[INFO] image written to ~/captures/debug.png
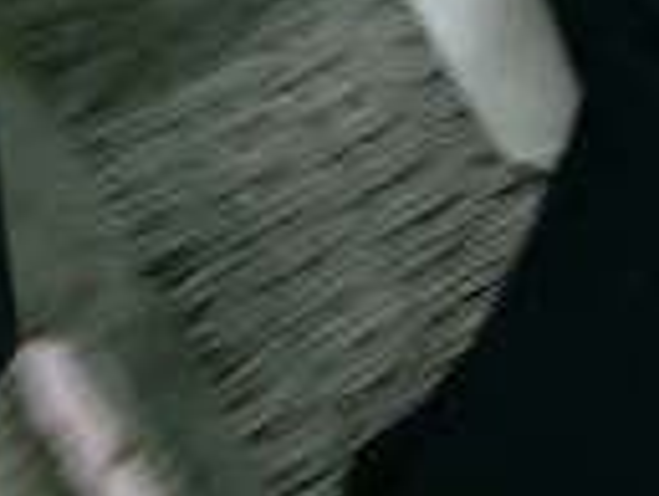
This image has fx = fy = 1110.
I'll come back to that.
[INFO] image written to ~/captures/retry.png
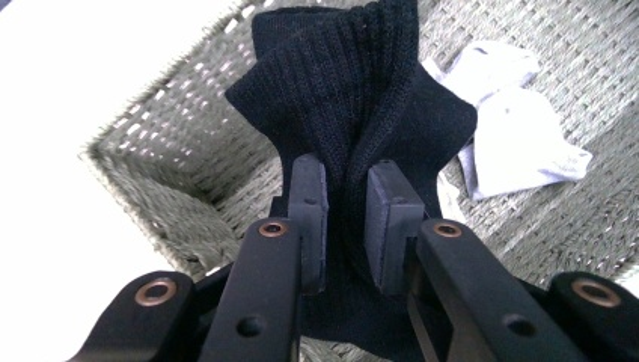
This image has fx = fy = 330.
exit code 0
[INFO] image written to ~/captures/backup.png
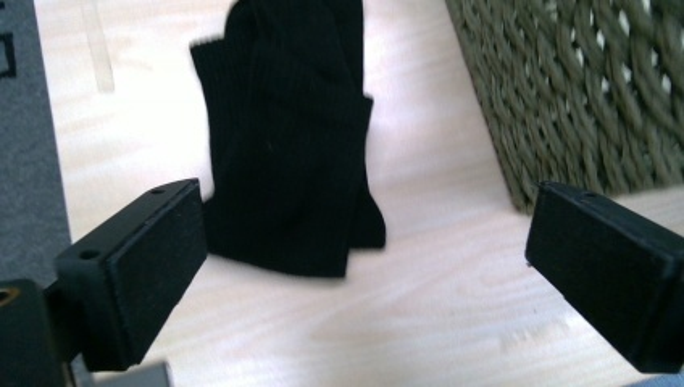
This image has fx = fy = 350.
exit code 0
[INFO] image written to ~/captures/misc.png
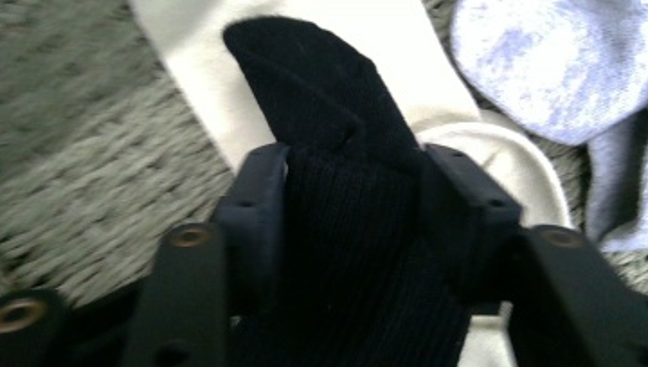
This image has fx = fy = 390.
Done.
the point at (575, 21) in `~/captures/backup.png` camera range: 12.9 cm
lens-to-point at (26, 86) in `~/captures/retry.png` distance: 30.5 cm
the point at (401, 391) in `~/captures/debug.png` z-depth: 23.4 cm
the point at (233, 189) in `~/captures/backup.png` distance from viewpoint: 19.2 cm
